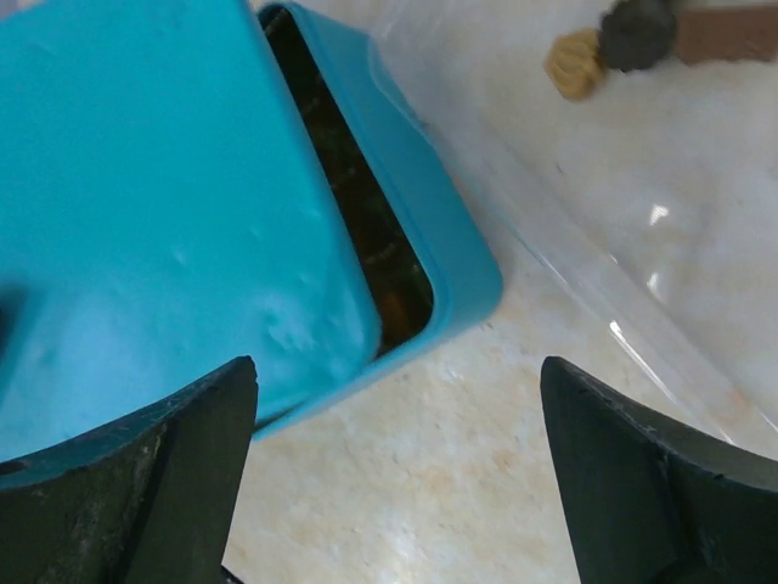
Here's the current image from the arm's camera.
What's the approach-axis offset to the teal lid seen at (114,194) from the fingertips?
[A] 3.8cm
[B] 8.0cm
B
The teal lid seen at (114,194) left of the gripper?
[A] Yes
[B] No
A
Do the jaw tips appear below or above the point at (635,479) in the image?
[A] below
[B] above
B
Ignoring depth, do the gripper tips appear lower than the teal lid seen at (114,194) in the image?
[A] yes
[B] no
A
